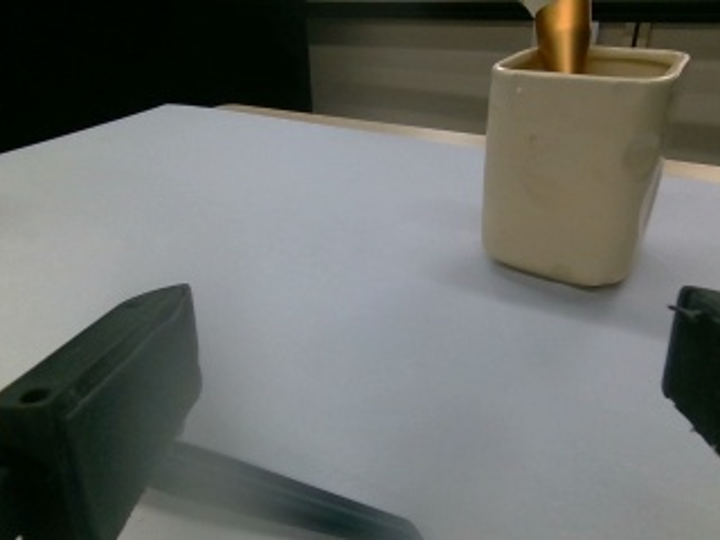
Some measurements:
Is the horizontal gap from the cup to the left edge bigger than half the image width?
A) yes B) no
A

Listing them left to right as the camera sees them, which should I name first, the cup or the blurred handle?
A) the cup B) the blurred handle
B

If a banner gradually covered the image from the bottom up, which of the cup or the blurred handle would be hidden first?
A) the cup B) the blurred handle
B

